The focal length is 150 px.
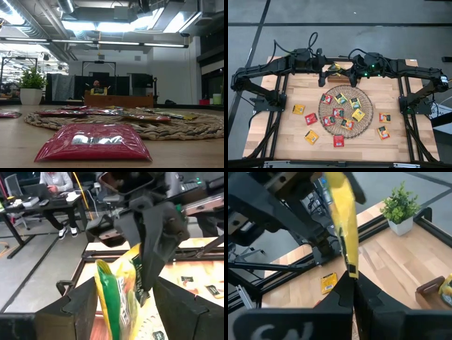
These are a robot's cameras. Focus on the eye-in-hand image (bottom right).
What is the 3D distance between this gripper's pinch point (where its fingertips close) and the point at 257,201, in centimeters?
9.9

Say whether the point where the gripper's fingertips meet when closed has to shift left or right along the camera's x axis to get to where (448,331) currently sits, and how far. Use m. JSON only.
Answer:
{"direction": "right", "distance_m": 0.017}

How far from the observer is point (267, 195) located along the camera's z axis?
0.397 ft

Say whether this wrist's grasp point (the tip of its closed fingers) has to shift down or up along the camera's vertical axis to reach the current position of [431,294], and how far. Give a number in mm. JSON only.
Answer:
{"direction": "down", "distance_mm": 83}

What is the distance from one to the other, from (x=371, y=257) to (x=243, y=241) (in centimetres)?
46.4

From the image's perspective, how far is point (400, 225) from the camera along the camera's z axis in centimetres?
53.9

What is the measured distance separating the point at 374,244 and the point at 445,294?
0.993 ft

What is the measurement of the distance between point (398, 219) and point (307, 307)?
1.425 feet

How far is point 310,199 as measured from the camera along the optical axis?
244.1 cm

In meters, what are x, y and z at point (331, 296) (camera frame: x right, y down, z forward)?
(-0.004, 0.019, 0.070)

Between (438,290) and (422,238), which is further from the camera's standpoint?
(422,238)

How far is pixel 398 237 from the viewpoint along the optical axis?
58.4cm

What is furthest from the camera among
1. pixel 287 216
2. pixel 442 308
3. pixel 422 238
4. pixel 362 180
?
pixel 362 180

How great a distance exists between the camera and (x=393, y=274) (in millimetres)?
493

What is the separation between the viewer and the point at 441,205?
1749mm

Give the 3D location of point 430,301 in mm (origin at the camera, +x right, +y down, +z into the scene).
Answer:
(234, 118, 394)

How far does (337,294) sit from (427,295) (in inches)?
16.30

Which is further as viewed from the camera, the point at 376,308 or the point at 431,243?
the point at 431,243

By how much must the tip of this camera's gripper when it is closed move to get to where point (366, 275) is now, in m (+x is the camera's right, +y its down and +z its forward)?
(0.081, 0.049, 0.422)

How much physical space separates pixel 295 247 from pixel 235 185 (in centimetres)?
225.2

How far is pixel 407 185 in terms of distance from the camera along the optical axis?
7.513 feet

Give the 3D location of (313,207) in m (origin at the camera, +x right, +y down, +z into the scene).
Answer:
(-0.412, -0.774, 2.394)

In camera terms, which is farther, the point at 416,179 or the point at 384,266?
the point at 416,179

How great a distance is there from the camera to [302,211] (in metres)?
0.52

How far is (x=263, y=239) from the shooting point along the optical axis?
9.599ft

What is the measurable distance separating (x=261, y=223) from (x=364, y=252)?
484 millimetres

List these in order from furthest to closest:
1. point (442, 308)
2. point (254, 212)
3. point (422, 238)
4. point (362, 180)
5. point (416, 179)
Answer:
point (362, 180)
point (416, 179)
point (422, 238)
point (442, 308)
point (254, 212)
